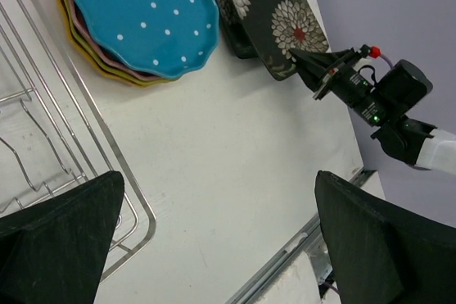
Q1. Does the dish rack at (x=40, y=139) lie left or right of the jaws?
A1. left

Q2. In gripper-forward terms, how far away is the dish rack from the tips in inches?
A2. approx. 5.9 inches

